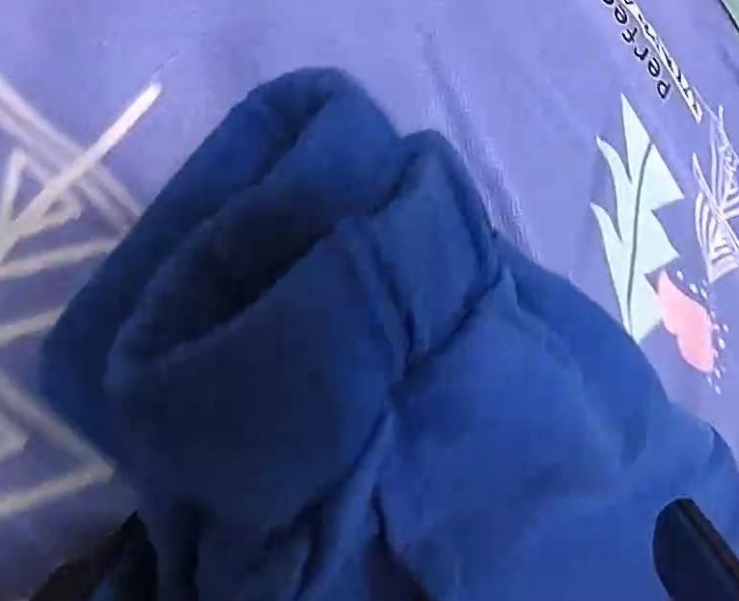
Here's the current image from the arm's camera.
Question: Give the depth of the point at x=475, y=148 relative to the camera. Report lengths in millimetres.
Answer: 212

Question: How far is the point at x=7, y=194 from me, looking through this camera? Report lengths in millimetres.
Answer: 104

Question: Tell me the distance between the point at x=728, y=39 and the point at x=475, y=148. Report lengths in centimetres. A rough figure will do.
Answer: 46

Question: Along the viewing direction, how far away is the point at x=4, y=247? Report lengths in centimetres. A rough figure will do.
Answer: 10

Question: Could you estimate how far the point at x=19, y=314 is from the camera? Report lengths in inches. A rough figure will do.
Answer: 4

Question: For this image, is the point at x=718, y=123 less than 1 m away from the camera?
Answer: Yes

